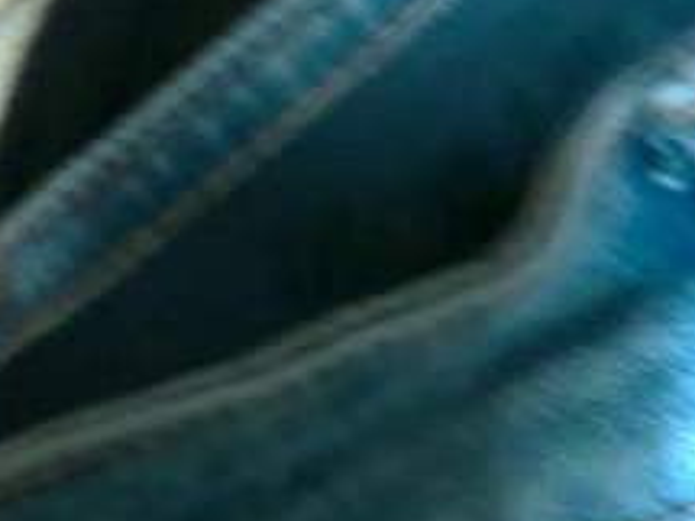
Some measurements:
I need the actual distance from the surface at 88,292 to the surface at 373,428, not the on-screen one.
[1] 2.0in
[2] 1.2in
[2]
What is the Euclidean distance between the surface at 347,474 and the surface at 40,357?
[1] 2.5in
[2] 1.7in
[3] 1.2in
[3]
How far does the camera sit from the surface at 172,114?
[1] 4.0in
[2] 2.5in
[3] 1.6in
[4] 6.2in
[1]
